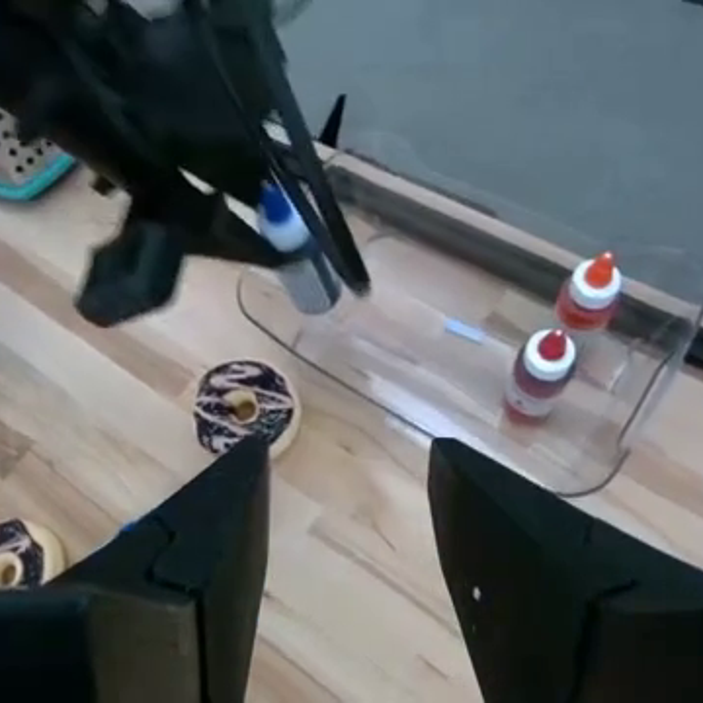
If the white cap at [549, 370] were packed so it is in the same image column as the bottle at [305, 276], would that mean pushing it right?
No.
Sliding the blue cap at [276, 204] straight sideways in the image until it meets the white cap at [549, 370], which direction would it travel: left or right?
Right.
